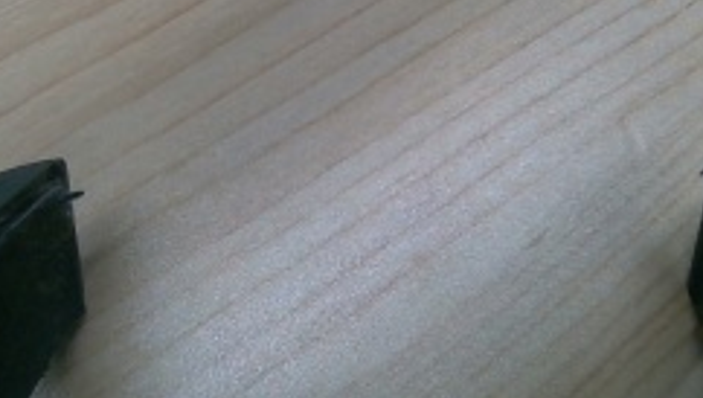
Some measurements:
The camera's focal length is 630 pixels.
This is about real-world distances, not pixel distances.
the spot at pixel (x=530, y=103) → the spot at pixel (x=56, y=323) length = 8.2 centimeters
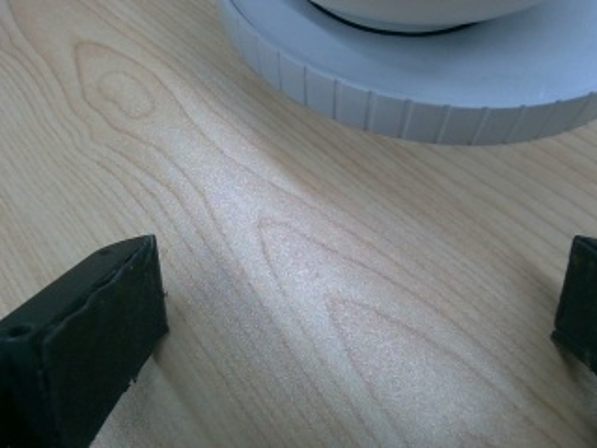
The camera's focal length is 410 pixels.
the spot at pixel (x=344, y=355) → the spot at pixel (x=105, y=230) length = 7.0 centimeters
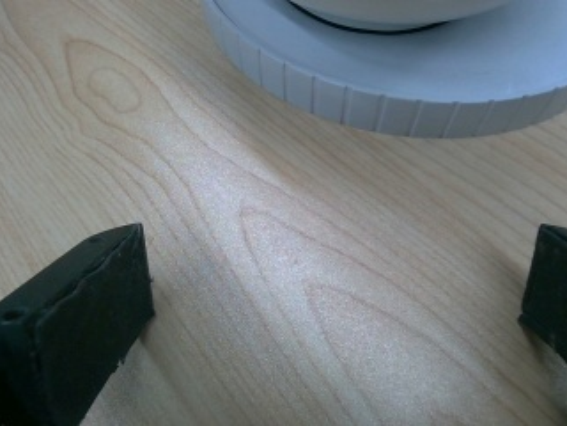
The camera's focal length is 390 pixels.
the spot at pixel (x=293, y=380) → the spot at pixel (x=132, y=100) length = 10.0 centimeters
